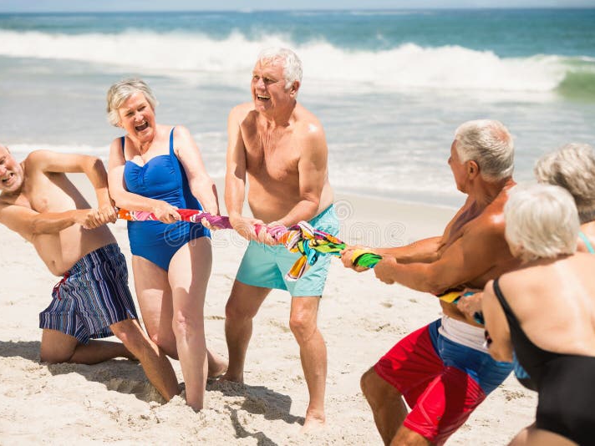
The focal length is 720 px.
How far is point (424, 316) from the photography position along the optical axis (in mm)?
5777

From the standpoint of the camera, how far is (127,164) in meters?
4.32

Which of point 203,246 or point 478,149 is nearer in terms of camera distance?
point 478,149

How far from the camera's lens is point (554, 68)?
23102 millimetres

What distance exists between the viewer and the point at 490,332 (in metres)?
2.66

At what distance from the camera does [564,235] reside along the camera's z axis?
8.07ft

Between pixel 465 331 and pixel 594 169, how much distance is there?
0.86 m

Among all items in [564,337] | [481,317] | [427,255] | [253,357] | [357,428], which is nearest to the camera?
[564,337]

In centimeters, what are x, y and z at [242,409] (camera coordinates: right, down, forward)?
(-33, 112, 433)

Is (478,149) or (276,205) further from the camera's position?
(276,205)

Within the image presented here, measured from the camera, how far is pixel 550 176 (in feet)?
9.17

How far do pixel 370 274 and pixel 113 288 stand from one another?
9.24 feet

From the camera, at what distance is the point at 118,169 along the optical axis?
14.4 ft

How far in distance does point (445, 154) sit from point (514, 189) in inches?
327

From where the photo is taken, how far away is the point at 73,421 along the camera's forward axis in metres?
4.07

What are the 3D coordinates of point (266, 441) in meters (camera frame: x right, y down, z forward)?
(-0.17, 1.21, 3.98)

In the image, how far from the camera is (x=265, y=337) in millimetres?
5482

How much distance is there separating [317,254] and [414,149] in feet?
25.2

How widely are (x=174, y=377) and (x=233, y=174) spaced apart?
132 centimetres

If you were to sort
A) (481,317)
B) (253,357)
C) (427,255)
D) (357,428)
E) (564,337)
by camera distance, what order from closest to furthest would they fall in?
(564,337) < (481,317) < (427,255) < (357,428) < (253,357)

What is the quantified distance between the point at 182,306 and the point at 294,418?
961 millimetres

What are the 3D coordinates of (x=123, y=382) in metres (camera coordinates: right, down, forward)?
(-1.13, 1.03, 4.67)

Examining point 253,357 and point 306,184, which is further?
point 253,357
